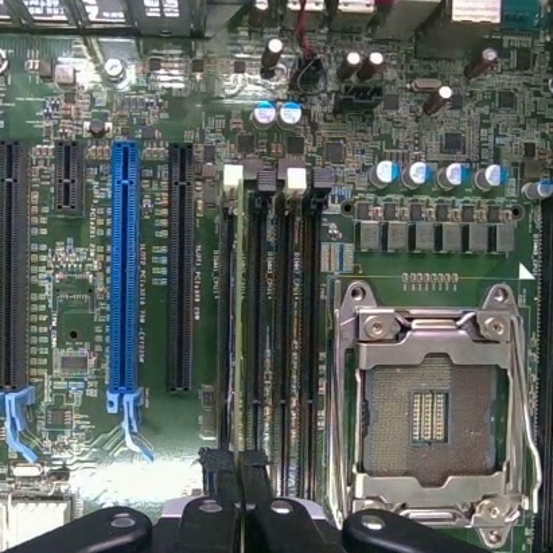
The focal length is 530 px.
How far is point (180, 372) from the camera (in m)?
0.199
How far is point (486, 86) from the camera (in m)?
0.205
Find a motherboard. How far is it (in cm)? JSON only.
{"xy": [113, 257], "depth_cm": 19.4}
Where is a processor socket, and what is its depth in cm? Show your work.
Position in the image: (431, 435)
Endpoints: (330, 412), (529, 416)
Size in pixels = √((529 − 330)² + (416 − 412)²) = 199 px
True size ≈ 7.8 cm
Distance from the camera = focal length × true size ÷ size in pixels = 530 × 7.8 ÷ 199 = 20.8 cm
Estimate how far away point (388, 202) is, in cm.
20.3
